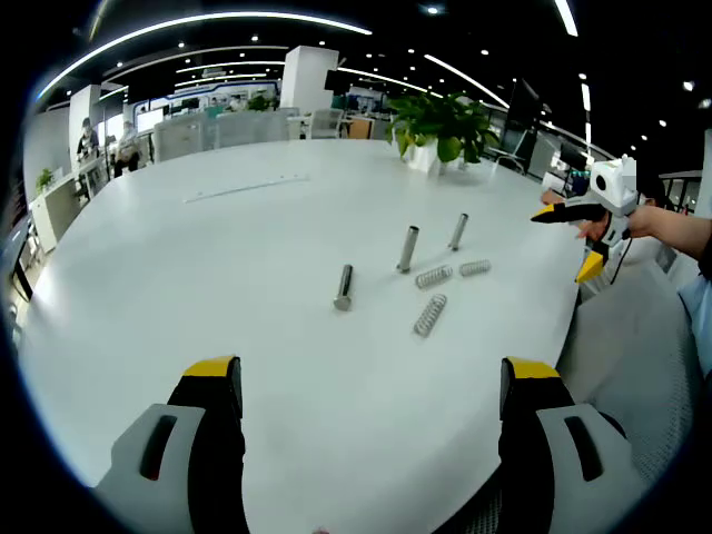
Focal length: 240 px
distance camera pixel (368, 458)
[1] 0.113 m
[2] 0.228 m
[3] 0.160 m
1
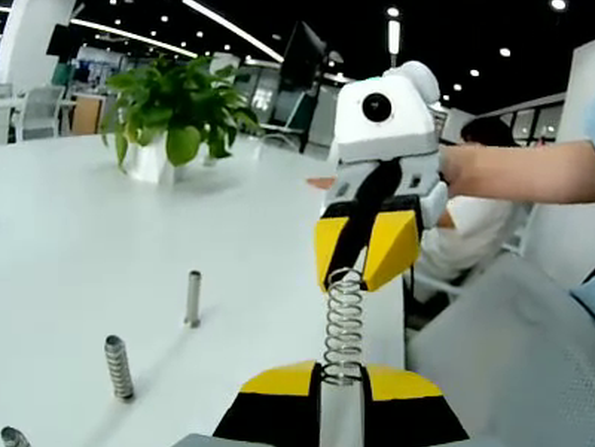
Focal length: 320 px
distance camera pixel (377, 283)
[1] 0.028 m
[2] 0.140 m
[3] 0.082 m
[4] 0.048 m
2
